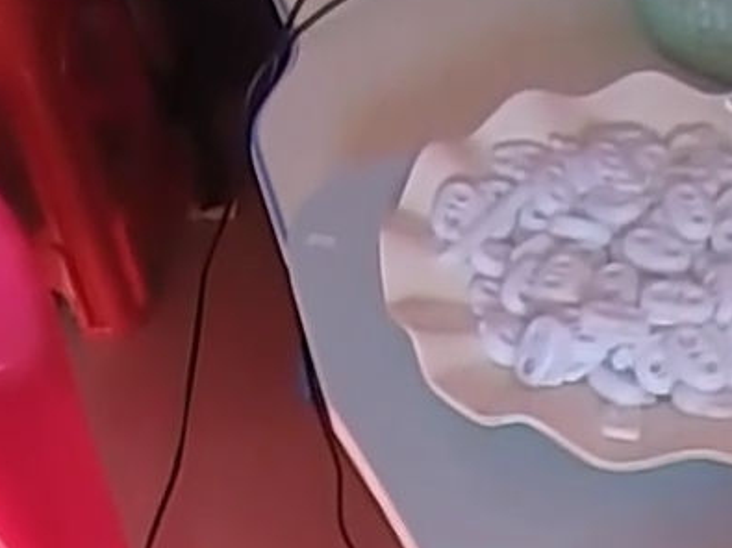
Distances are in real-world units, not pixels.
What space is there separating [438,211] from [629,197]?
64 mm

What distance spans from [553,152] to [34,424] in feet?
2.060

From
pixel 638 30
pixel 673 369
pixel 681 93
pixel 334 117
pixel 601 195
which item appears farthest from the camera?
pixel 334 117

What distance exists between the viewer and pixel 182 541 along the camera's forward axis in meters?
1.805

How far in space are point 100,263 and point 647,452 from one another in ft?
4.709

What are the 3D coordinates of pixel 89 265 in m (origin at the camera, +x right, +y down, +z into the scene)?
(-0.358, -0.010, 1.720)

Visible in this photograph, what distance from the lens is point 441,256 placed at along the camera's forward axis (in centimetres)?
42.3

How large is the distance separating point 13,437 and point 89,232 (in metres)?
0.768

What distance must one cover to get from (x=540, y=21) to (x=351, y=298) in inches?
13.43

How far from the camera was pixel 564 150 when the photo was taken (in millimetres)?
451

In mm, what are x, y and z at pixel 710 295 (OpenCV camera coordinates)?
(103, 6, 382)

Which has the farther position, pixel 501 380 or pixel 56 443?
pixel 56 443

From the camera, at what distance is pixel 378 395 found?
1.688ft

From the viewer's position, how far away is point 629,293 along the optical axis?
388 mm

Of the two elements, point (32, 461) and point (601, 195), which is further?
point (32, 461)

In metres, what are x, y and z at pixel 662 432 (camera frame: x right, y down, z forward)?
(0.085, 0.045, 0.365)

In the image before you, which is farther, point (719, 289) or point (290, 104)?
point (290, 104)

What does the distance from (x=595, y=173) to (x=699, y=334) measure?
8.0cm

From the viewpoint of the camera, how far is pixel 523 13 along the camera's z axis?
31.09 inches

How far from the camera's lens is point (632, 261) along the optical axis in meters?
0.401

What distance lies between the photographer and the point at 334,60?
82.5cm

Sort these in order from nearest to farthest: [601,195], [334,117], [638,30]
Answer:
[601,195], [638,30], [334,117]

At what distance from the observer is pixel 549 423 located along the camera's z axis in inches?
14.23
